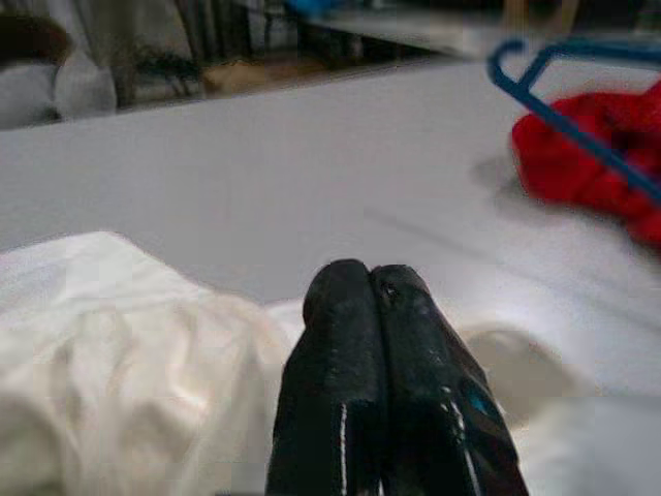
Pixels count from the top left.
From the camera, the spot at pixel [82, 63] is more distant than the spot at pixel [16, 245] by 789 millimeters.
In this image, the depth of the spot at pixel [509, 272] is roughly 276 millimeters.
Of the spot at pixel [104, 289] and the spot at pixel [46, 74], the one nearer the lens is the spot at pixel [104, 289].
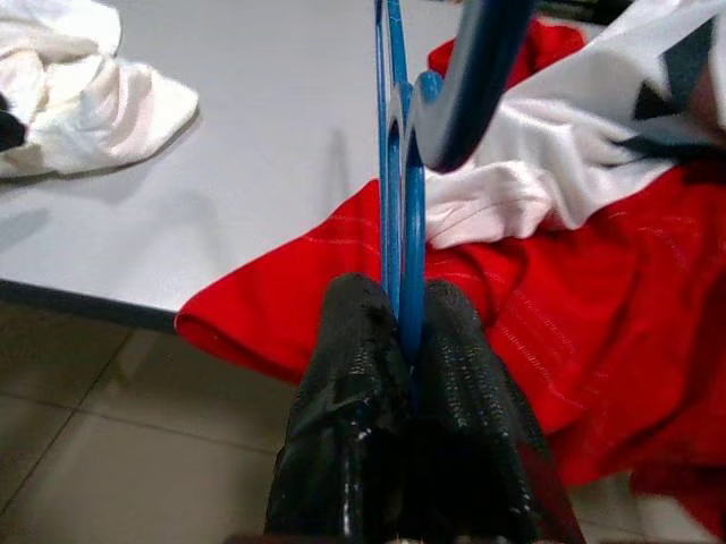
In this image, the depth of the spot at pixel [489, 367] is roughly 65 millimeters.
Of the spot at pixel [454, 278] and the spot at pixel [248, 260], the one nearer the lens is the spot at pixel [454, 278].
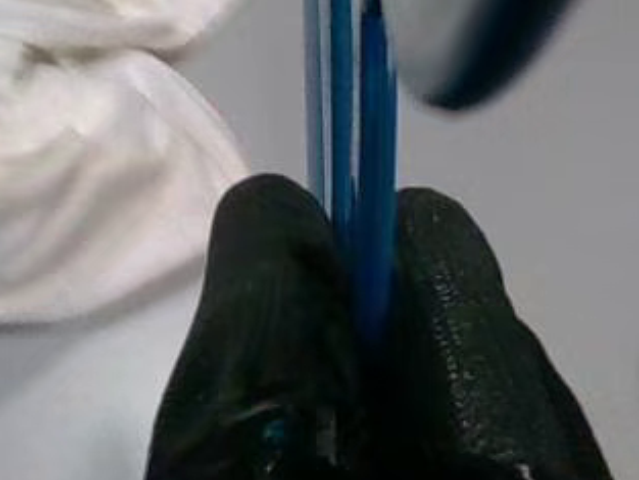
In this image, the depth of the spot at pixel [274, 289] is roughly 68 millimeters.
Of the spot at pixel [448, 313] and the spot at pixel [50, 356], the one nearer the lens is the spot at pixel [448, 313].
